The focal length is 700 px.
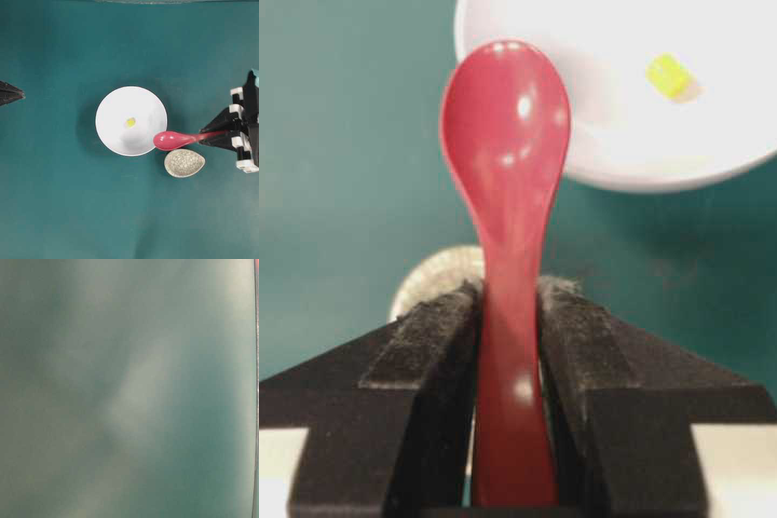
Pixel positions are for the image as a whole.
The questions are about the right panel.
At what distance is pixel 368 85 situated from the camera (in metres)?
0.360

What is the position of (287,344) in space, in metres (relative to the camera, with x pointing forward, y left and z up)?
(0.317, 0.104, -0.038)

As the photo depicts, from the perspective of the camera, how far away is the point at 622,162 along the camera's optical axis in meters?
0.292

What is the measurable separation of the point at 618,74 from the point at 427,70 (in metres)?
0.099

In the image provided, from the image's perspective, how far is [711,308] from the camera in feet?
0.948

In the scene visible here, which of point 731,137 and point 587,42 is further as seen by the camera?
point 587,42

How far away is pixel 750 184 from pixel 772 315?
60 mm

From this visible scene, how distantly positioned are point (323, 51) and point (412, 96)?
0.202 ft

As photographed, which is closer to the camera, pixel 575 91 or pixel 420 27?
pixel 575 91

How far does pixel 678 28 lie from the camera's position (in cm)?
32.1

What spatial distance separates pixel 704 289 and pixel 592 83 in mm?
105

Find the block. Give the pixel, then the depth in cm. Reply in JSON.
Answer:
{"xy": [667, 74], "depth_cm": 30.1}

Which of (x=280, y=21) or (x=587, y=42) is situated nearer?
(x=587, y=42)

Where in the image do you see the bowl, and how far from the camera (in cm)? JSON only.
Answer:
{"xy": [719, 97], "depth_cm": 30.5}

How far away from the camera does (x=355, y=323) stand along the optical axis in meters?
0.315

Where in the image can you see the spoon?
[505,141]

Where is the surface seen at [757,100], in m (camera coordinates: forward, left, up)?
(0.292, -0.099, 0.066)

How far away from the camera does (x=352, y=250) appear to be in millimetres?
328

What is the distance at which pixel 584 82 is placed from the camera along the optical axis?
31.8 cm

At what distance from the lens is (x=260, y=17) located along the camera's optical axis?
15.35 inches
